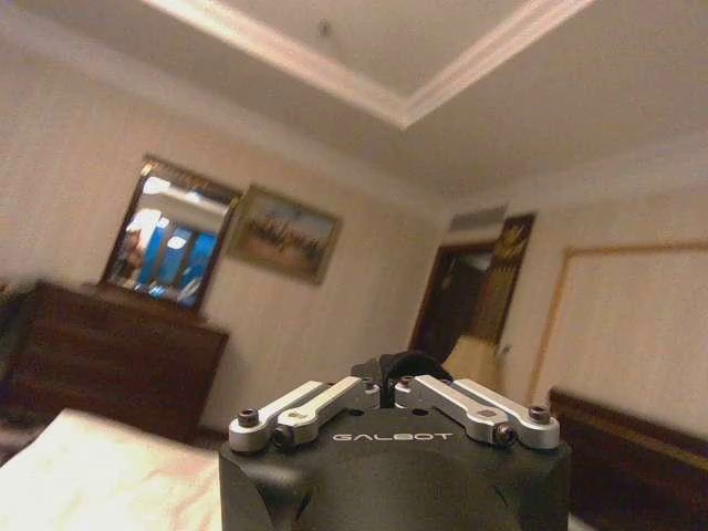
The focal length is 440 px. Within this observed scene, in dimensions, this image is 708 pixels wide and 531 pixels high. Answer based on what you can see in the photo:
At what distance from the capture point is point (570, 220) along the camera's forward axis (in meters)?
2.552

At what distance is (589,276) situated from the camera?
2.297 metres

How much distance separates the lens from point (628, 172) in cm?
228.1

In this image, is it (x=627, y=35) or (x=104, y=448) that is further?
(x=627, y=35)

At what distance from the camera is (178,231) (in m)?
3.123

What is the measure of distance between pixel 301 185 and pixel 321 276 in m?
0.740

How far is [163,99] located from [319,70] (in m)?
1.304

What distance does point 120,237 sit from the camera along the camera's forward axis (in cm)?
297.7

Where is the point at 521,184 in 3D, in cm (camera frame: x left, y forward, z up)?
(-115.6, 300.1, 59.7)

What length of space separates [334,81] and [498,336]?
6.099ft

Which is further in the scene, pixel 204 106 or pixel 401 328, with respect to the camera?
pixel 401 328

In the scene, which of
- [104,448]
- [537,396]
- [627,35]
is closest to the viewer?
[104,448]

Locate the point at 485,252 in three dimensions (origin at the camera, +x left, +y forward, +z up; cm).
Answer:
(-96.9, 322.7, 13.2)

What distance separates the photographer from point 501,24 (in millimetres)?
1834

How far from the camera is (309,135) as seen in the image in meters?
3.366

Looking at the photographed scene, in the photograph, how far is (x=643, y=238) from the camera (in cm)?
208.1

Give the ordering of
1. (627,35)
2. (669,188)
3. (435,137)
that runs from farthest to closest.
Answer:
(435,137), (669,188), (627,35)

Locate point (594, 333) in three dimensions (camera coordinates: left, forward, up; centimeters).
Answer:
(-119.1, 214.5, -31.3)

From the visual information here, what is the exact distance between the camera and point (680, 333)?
177.9cm

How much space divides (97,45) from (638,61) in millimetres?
3199

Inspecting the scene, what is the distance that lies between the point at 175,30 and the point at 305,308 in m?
2.055

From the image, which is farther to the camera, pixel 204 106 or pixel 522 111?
pixel 204 106

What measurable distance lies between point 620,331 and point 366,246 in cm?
205.6
